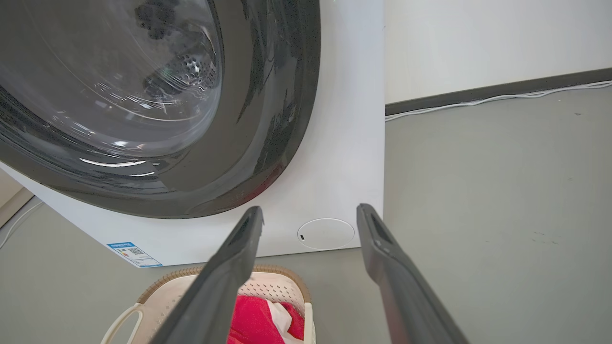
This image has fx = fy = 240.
**How far is pixel (90, 145) from me, looking through this camera in centimetres? Round it.**
32cm

